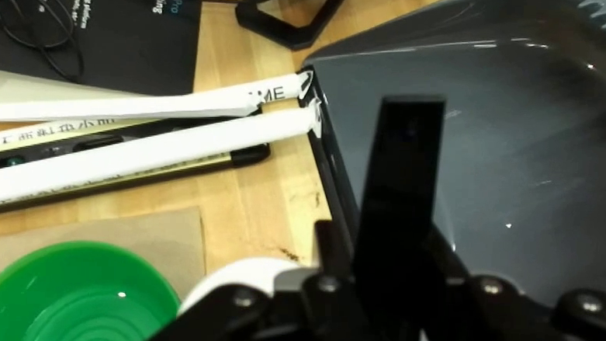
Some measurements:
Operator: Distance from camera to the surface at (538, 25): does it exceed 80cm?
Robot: No.
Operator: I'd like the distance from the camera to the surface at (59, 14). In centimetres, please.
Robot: I'd say 38.6cm.
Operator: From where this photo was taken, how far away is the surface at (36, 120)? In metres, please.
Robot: Approximately 0.372m.
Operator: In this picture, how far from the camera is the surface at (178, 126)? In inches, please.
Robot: 14.2in.
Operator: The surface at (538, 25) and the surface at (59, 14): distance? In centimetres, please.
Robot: Approximately 31.6cm.
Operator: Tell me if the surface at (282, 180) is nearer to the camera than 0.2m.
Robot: No.
